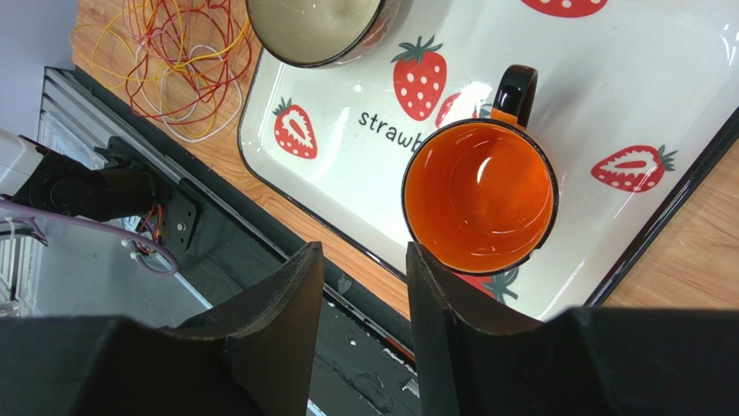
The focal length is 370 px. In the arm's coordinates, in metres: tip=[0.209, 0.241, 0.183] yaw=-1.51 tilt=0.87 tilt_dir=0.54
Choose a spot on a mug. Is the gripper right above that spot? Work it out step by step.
Mug: pixel (480, 192)
Going straight down, the gripper lands at: (465, 203)
Offset right in the image ≈ 0.012 m
Offset up in the image ≈ 0.008 m
Image right, in the arm's axes = (cos(yaw), sin(yaw)) = (cos(-1.51), sin(-1.51)) = (0.061, -0.998)
Image up, in the arm's axes = (-sin(yaw), cos(yaw)) = (0.998, 0.061)
Move = offset right × image right + offset up × image up = 0.012 × (0.061, -0.998) + 0.008 × (0.998, 0.061) = (0.009, -0.011) m
Target = tip + move = (0.209, 0.241) + (0.009, -0.011) = (0.218, 0.230) m
Length of the move = √(0.009² + (-0.011)²) = 0.014 m
Lined up (within 0.02 m)? 0.014 < 0.02, so yes
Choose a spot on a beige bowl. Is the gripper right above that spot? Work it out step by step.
Beige bowl: pixel (317, 32)
Going straight down, the gripper lands at: (465, 203)
Offset right in the image ≈ -0.123 m
Offset up in the image ≈ 0.141 m
Image right, in the arm's axes = (cos(yaw), sin(yaw)) = (cos(-1.51), sin(-1.51)) = (0.061, -0.998)
Image up, in the arm's axes = (-sin(yaw), cos(yaw)) = (0.998, 0.061)
Move = offset right × image right + offset up × image up = -0.123 × (0.061, -0.998) + 0.141 × (0.998, 0.061) = (0.133, 0.131) m
Target = tip + move = (0.209, 0.241) + (0.133, 0.131) = (0.342, 0.372) m
Length of the move = √(0.133² + 0.131²) = 0.187 m
Lined up (within 0.02 m)? 0.187 ≥ 0.02, so no
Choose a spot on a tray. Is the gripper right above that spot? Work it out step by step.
Tray: pixel (635, 58)
Going straight down, the gripper lands at: (465, 203)
Offset right in the image ≈ 0.103 m
Offset up in the image ≈ 0.098 m
Image right, in the arm's axes = (cos(yaw), sin(yaw)) = (cos(-1.51), sin(-1.51)) = (0.061, -0.998)
Image up, in the arm's axes = (-sin(yaw), cos(yaw)) = (0.998, 0.061)
Move = offset right × image right + offset up × image up = 0.103 × (0.061, -0.998) + 0.098 × (0.998, 0.061) = (0.104, -0.097) m
Target = tip + move = (0.209, 0.241) + (0.104, -0.097) = (0.313, 0.144) m
Length of the move = √(0.104² + (-0.097)²) = 0.142 m
Lined up (within 0.02 m)? 0.142 ≥ 0.02, so no
